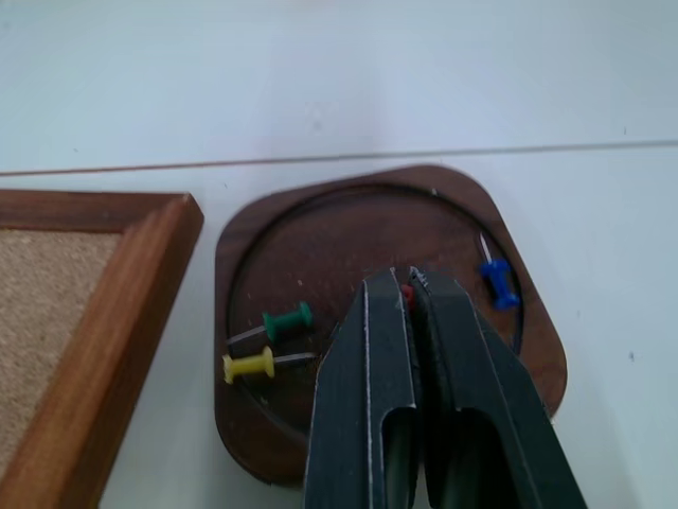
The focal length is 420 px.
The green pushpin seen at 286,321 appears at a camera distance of 121 millimeters.
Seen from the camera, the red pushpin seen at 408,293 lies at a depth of 85 millimeters.
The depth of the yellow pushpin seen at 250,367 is 111 millimeters.
